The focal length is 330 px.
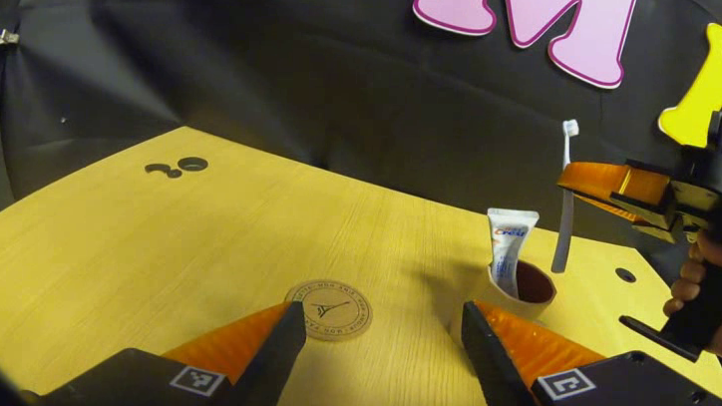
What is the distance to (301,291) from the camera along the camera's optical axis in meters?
0.329

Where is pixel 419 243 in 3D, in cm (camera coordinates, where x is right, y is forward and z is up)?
(8.6, 46.9, -7.1)

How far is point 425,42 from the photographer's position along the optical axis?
0.397 meters

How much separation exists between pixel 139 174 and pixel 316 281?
0.340 m

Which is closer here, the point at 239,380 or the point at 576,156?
the point at 239,380

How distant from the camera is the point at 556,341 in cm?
10.3

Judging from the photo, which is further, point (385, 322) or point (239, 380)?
point (385, 322)

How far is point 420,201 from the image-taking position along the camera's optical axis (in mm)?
602

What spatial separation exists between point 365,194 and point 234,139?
0.965 feet

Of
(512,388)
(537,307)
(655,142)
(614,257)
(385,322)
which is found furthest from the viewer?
(614,257)

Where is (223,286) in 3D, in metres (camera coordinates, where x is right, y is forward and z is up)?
(-0.142, 0.300, -0.101)

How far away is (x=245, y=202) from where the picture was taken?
44.8 centimetres

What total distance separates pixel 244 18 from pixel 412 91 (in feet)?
1.030

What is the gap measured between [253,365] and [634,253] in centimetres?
79.3

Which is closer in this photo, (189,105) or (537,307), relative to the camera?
(537,307)

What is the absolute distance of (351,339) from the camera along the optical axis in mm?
286

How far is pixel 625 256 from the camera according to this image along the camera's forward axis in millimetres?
516

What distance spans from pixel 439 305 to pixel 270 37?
507 mm

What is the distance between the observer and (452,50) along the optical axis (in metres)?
0.397

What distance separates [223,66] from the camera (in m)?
0.490

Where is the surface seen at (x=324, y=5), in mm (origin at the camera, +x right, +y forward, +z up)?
(-61, 384, 325)

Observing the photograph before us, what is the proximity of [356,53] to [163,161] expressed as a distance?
38.2 cm

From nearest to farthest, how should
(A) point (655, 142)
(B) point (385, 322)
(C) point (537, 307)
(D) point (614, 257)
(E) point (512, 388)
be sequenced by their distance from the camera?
(E) point (512, 388), (C) point (537, 307), (B) point (385, 322), (A) point (655, 142), (D) point (614, 257)
